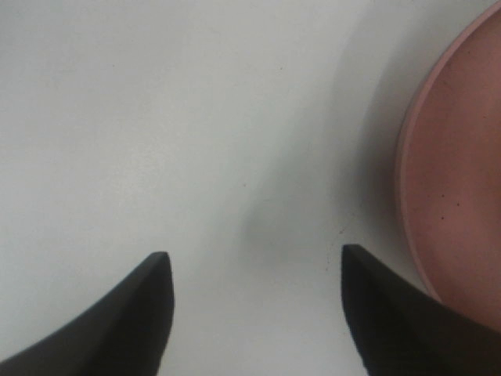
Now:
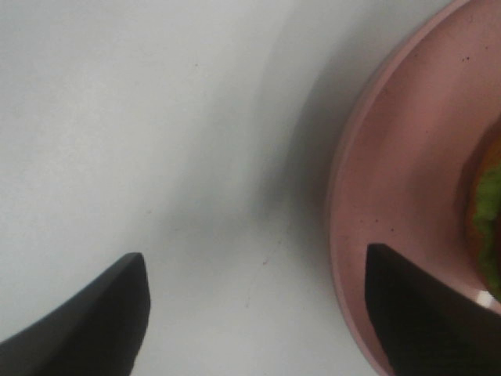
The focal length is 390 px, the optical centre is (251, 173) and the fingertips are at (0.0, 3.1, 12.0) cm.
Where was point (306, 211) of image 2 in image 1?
[377, 188]
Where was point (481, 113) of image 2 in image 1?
out of view
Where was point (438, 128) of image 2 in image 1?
[495, 113]
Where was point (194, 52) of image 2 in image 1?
[279, 55]
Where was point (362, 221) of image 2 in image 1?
[429, 196]
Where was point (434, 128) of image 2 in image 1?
[491, 114]
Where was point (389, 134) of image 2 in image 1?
[449, 119]
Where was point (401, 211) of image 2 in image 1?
[466, 188]
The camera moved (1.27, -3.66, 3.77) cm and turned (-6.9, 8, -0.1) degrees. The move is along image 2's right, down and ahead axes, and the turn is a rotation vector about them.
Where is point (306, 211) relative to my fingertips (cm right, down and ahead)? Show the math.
In image 1: (377, 188)
Lens distortion: small
Corrected for the turn = (377, 188) rotated by (6.9, -8, 0.1) degrees = (319, 141)
Shift in y = 141 - 211 = -70 px
Pixels from centre = 141 - 173 = -32 px
Depth = (focal length × move down - pixels from centre × move ahead) / shift = (390 × (-3.66) - (-32) × 3.77) / (-70) = (-1427.4 - (-120.64)) / (-70) = -1306.76 / (-70) = 18.7 cm
Right of the camera = (x - centre x) × depth / focal length = (306 - 251) × 18.7 / 390 = 2.6 cm
Down from the camera = (y - centre y) × depth / focal length = (211 - 173) × 18.7 / 390 = 1.8 cm
From the fingertips = (right, down, depth) - fingertips = (2.6, 1.8, 18.7) - (0.0, 3.1, 12.0) = (2.6, -1.3, 6.7) cm
Would closing now pinch that exact spot? no
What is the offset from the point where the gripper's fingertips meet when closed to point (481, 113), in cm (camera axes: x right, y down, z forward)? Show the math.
In image 1: out of view, so can't triangulate
Estimated depth ≈ 18.2 cm
Right of the camera = (x - centre x) × depth / focal length = (481 - 251) × 18.2 / 390 = 10.7 cm
Down from the camera = (y - centre y) × depth / focal length = (113 - 173) × 18.2 / 390 = -2.8 cm
From the fingertips = (right, down, depth) - fingertips = (10.7, -2.8, 18.2) - (0.0, 3.1, 12.0) = (10.7, -5.9, 6.2) cm
Would closing now pinch that exact spot? no
